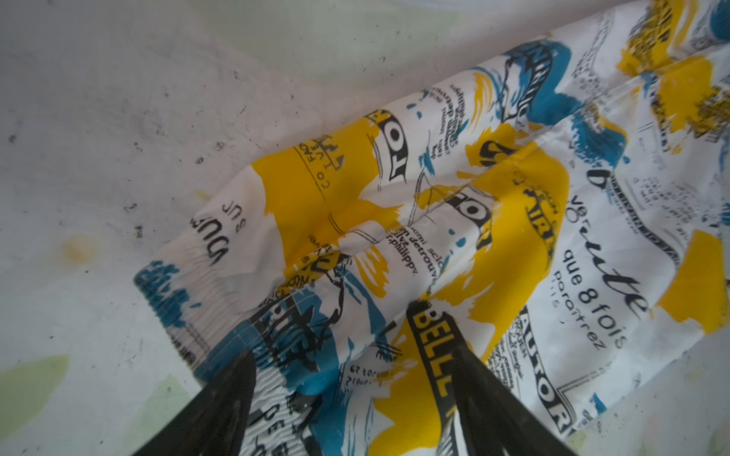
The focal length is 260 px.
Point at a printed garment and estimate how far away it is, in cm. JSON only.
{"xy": [518, 201], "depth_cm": 13.1}
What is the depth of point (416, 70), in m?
0.16
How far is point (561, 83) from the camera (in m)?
0.16
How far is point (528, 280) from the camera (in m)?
0.13
